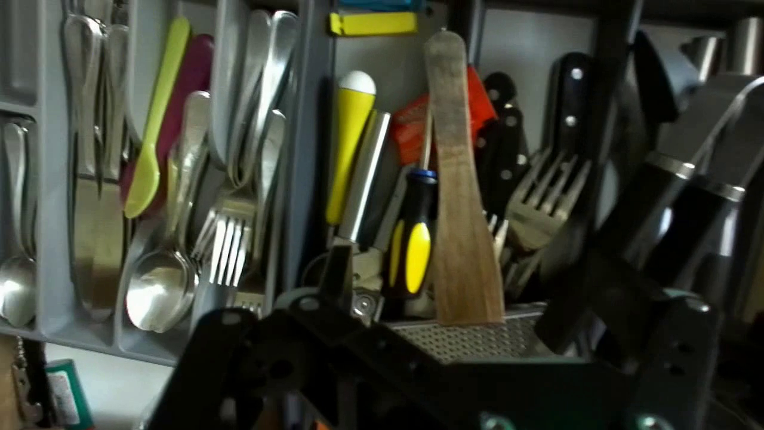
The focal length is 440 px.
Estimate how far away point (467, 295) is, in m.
0.320
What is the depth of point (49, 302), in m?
0.360
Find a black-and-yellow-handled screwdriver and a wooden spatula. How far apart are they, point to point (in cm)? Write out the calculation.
Black-and-yellow-handled screwdriver: pixel (412, 245), depth ≈ 31.0 cm
Wooden spatula: pixel (467, 238), depth ≈ 31.5 cm
Offset in the image plane ≈ 4.0 cm
Depth offset = 31.5 − 31.0 = 0.5 cm
Distance = √(offset in the image plane² + depth offset²) = √(4.0² + 0.5²) = 4.0 cm
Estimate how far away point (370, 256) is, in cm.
33.5
